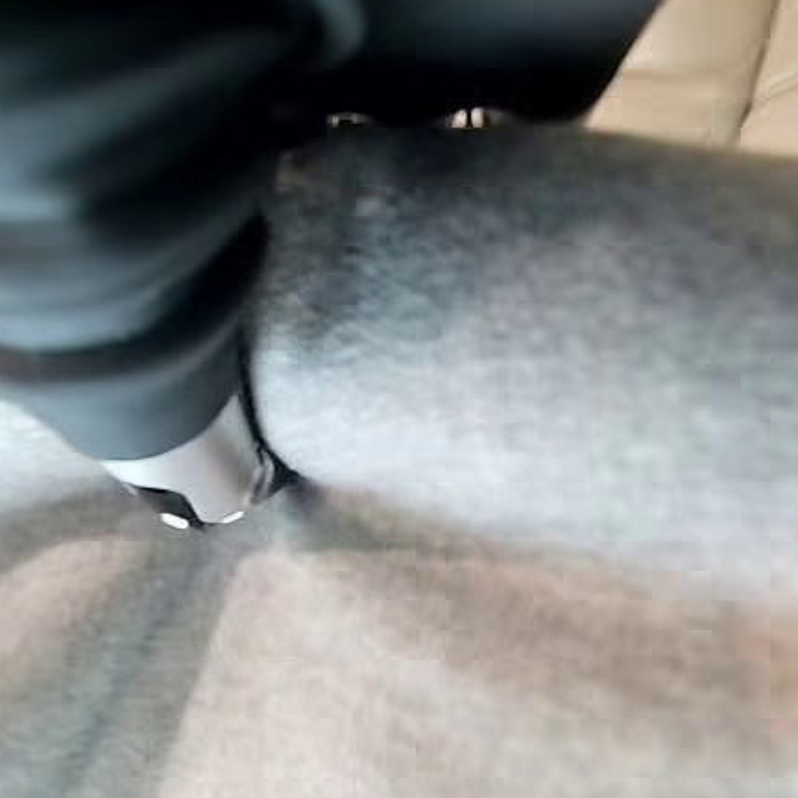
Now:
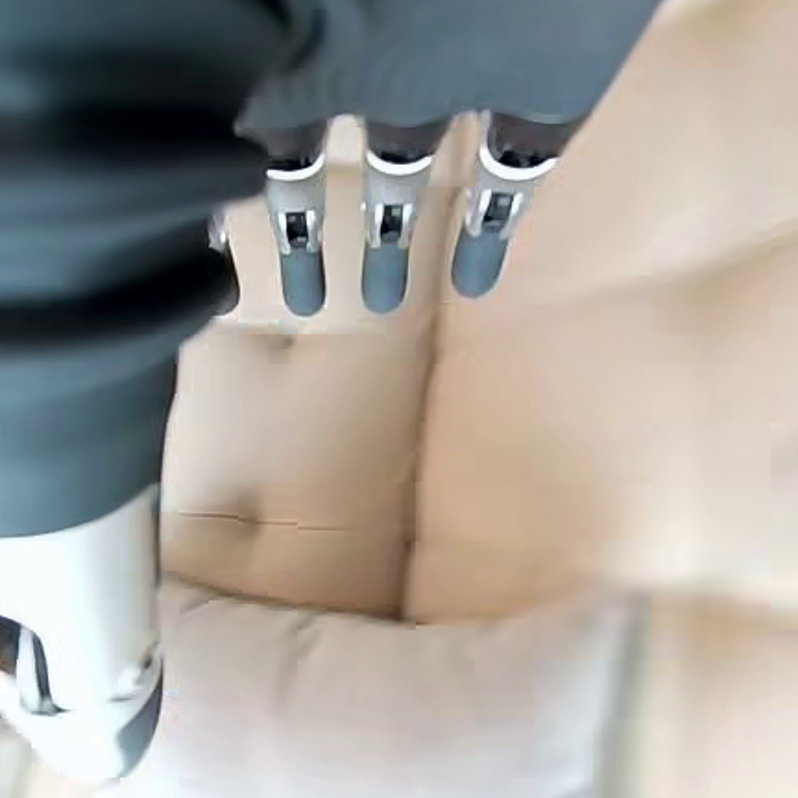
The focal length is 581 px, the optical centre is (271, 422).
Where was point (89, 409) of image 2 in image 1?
on the gripper
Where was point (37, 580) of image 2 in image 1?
on the gripper
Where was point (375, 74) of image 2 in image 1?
moved
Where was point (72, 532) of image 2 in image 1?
on the gripper
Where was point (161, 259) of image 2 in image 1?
on the gripper
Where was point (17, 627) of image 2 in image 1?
on the gripper
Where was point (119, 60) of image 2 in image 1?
on the gripper
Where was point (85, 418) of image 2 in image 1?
on the gripper
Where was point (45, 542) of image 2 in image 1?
on the gripper
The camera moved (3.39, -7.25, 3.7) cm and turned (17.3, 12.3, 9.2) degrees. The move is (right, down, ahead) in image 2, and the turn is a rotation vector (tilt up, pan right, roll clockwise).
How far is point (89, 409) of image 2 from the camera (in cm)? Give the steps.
In image 1: it moves with the camera, so can't triangulate
Depth ≈ 6.6 cm
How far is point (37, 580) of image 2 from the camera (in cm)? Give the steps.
In image 1: it moves with the camera, so can't triangulate
Depth ≈ 8.3 cm
